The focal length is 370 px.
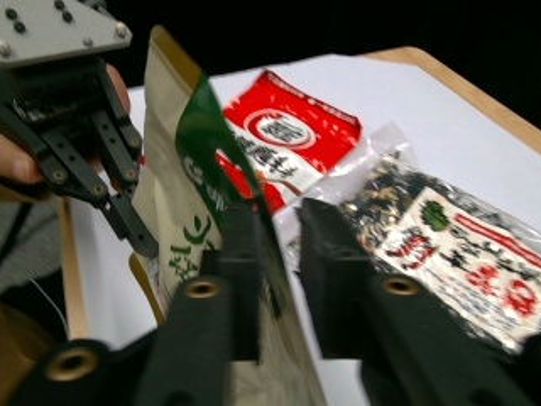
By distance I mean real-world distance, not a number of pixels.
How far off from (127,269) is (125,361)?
258 millimetres

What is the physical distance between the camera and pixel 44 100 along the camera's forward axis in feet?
0.656

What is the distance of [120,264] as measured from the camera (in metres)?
0.301

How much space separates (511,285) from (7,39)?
1.190ft

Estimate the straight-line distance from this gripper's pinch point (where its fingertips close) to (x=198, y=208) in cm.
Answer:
3.5

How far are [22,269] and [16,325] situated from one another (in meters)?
0.851

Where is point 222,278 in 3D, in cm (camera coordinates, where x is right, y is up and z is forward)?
(-1.0, -1.5, 7.3)

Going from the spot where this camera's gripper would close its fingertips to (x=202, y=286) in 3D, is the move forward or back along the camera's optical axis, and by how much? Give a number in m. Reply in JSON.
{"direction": "back", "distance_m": 0.042}

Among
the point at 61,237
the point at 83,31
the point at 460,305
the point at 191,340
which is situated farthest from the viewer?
the point at 61,237

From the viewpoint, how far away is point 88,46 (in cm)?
18.5

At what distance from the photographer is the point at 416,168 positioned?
15.24 inches

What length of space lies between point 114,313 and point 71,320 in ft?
0.119

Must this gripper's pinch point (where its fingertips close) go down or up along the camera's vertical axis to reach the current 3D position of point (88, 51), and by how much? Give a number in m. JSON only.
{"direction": "up", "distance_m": 0.086}

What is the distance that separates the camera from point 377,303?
67mm

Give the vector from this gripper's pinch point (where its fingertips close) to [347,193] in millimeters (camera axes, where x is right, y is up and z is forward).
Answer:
(70, 15, 241)

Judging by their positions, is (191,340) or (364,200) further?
(364,200)

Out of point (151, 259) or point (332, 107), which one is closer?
point (151, 259)

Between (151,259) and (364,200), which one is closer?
(151,259)

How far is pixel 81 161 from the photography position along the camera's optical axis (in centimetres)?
20.1

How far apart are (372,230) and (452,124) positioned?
24.0 cm

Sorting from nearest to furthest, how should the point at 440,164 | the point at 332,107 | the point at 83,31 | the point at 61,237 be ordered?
the point at 83,31 → the point at 61,237 → the point at 440,164 → the point at 332,107

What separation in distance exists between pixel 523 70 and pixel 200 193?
164.7cm

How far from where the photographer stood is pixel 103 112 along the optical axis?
21.8cm

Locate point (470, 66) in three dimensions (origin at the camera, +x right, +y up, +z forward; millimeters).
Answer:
(777, 530, 1472)

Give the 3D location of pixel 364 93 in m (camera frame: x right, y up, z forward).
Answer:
(0.125, 0.147, 0.502)

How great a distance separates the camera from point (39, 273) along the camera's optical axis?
1.000 m

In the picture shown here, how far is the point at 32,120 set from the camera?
0.193 metres
